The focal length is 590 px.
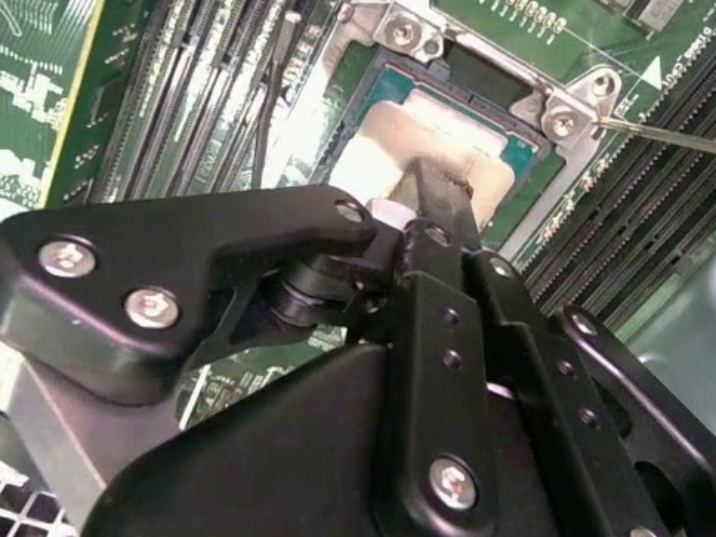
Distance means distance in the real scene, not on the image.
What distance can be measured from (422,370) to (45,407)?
4.6 cm

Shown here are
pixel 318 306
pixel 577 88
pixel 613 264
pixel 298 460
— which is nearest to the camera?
pixel 298 460

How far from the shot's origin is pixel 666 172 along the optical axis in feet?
0.506

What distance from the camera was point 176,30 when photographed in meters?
0.143

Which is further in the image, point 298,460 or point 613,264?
point 613,264

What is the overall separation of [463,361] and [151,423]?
4.3 centimetres

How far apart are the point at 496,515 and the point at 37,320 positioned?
0.183 ft

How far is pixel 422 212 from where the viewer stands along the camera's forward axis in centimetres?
13.5

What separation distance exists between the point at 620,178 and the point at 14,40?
0.164m

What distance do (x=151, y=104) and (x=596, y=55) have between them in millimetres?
116

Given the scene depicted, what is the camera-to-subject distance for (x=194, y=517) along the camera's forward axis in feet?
0.188

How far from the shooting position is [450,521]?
62mm

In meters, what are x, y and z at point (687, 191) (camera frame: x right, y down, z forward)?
(0.092, -0.021, 0.158)

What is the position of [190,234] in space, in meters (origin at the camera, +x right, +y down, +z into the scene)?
(-0.025, -0.005, 0.088)

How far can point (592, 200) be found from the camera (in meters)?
0.163

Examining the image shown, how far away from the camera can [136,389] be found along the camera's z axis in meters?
0.071

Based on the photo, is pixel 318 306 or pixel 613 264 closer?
pixel 318 306

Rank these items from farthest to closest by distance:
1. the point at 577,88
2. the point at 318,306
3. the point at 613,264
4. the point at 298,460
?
1. the point at 613,264
2. the point at 577,88
3. the point at 318,306
4. the point at 298,460

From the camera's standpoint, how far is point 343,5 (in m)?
0.138

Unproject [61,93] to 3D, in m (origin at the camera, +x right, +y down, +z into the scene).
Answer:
(-0.079, -0.046, 0.156)

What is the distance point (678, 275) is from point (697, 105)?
0.055m

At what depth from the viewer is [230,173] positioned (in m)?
0.165

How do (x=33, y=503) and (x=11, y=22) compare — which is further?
(x=33, y=503)
